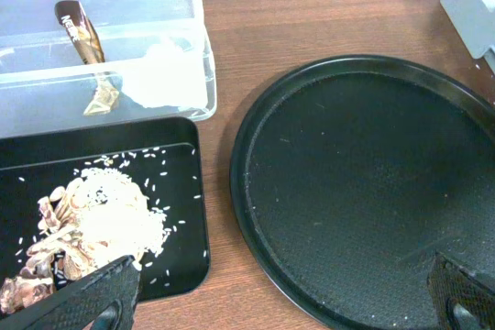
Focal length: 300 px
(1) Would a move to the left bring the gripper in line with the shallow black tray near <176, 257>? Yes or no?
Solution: yes
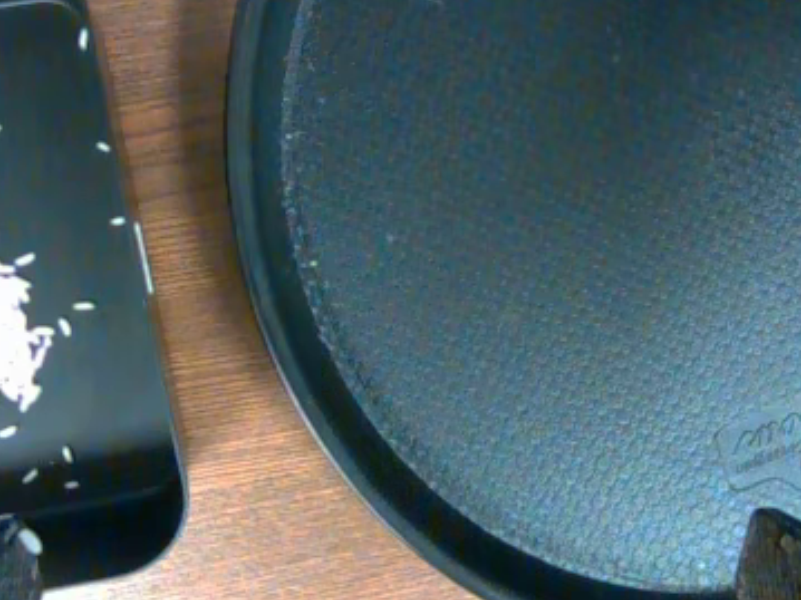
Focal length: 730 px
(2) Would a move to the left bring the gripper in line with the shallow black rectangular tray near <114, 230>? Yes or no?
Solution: yes
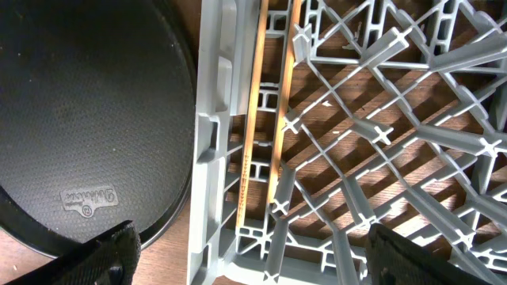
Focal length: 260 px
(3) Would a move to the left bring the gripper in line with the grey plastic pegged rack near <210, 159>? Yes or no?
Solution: yes
